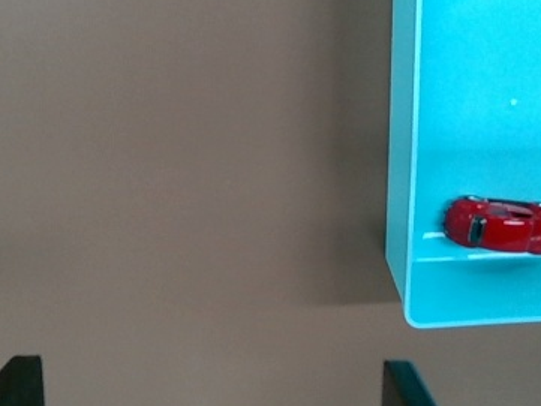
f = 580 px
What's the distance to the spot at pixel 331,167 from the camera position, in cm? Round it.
52 centimeters.

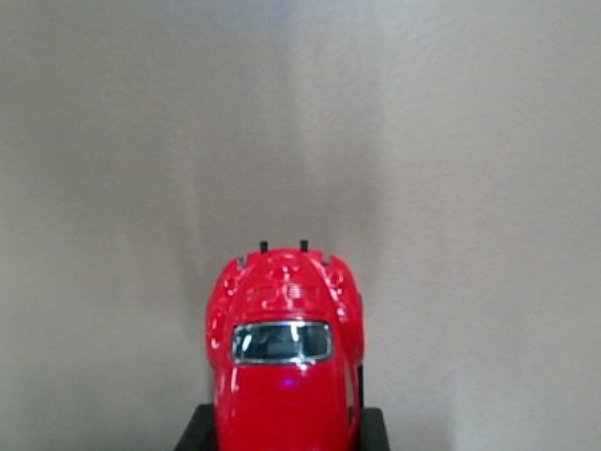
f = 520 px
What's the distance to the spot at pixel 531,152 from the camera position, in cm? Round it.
19 centimeters.

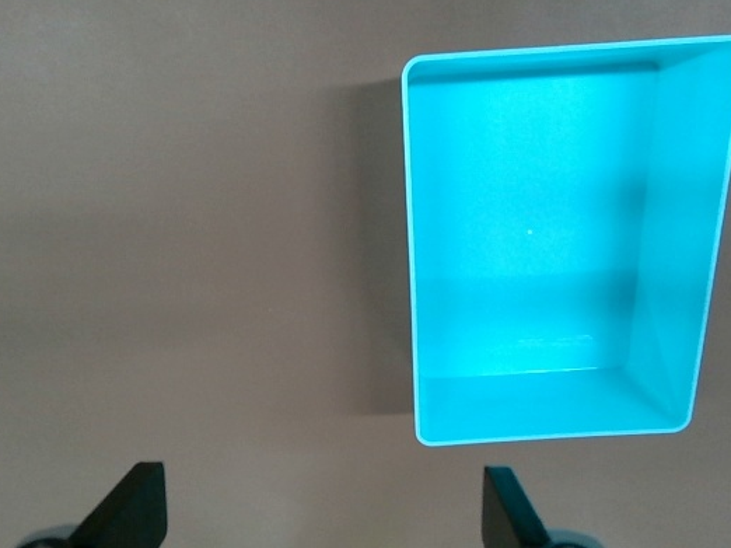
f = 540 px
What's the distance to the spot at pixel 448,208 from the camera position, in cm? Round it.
50 centimeters.

